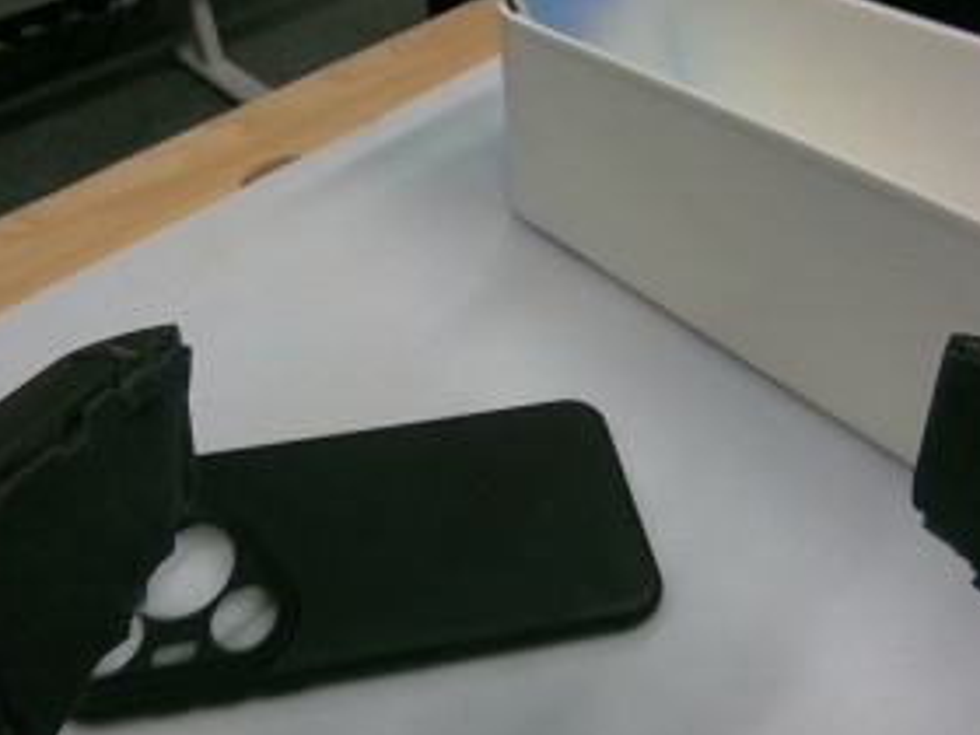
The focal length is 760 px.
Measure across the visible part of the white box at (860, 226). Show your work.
Real span ≈ 13.0 cm
Endpoints: (807, 395), (925, 21)
Span in pixels = √((925 - 807)² + (395 - 21)²) = 392 px
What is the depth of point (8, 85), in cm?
170.8
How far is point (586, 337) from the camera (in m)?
0.28
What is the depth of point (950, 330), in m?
0.20
